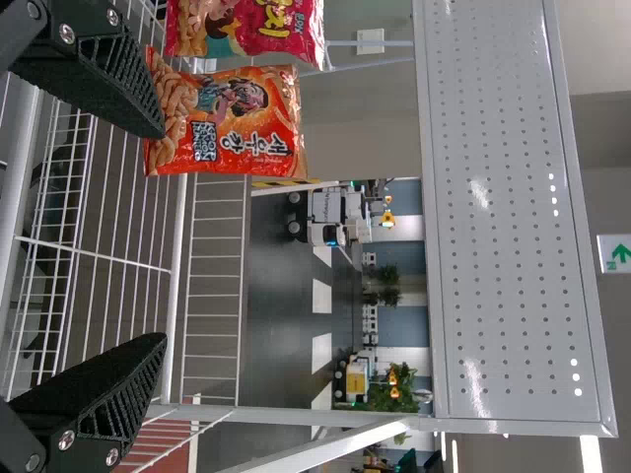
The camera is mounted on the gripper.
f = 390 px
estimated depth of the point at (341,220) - 4383 millimeters
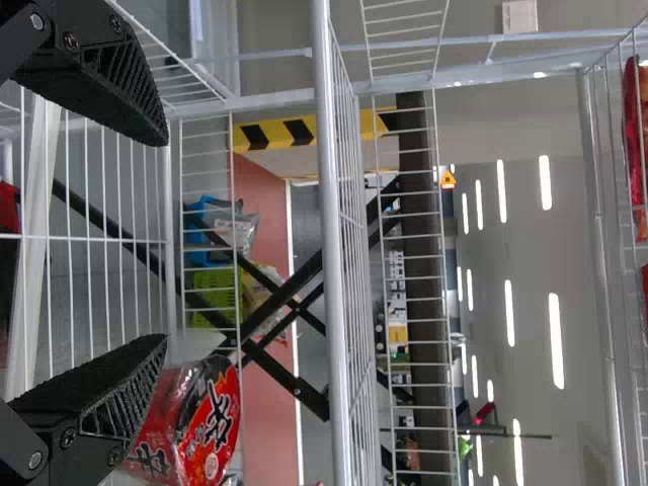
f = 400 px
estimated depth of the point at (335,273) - 256 millimeters
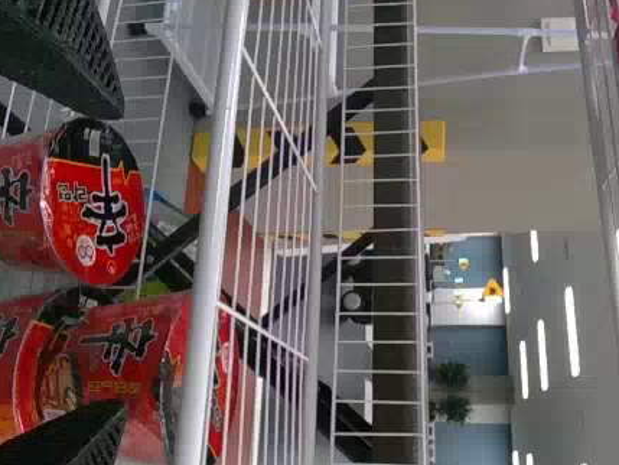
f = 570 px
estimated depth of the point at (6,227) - 439 millimeters
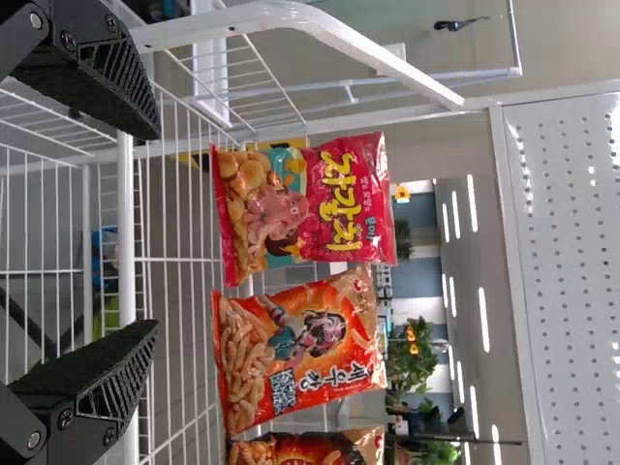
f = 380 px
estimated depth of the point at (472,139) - 1442 millimeters
